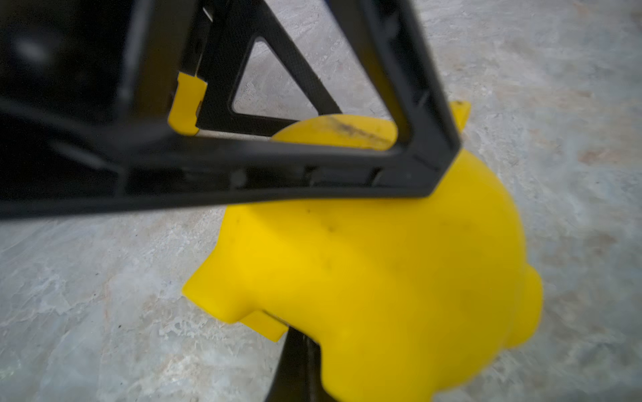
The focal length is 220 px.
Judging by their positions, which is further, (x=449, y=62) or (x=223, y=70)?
(x=449, y=62)

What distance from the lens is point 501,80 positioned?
20.5 cm

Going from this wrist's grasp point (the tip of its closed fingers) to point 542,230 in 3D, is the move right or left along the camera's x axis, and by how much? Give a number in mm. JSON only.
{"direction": "right", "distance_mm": 152}

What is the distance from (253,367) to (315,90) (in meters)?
0.154

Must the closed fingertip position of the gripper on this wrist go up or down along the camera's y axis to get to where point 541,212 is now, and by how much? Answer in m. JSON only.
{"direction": "up", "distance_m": 0.044}

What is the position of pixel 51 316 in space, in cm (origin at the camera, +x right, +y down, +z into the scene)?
(-18.8, 7.9, 16.5)

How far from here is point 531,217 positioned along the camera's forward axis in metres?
0.150

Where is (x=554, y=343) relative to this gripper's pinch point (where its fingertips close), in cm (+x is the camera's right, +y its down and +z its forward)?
(13.3, 2.1, 2.6)

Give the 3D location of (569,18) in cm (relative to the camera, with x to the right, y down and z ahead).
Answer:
(26.6, -17.1, 22.8)

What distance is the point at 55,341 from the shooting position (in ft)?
0.514

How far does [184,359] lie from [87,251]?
0.415ft

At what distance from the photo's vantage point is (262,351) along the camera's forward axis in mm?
138

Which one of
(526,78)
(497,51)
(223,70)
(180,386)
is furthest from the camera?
(497,51)

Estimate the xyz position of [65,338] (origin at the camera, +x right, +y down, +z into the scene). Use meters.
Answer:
(-0.168, 0.090, 0.157)

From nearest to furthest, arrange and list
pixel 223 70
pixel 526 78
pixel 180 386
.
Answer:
pixel 223 70 → pixel 180 386 → pixel 526 78

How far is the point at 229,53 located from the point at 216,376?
166mm

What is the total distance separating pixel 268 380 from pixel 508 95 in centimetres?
27.8

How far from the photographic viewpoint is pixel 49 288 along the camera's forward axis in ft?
0.577

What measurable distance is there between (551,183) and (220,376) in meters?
0.251

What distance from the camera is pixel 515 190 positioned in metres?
0.159

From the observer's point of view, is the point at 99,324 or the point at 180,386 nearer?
the point at 180,386

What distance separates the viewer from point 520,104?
0.191m

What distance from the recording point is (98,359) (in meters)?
0.148

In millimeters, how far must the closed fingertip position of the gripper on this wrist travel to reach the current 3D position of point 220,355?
80

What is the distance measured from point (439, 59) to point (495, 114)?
0.080 m

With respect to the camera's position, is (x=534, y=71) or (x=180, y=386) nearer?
(x=180, y=386)

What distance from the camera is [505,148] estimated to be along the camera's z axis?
0.175 metres
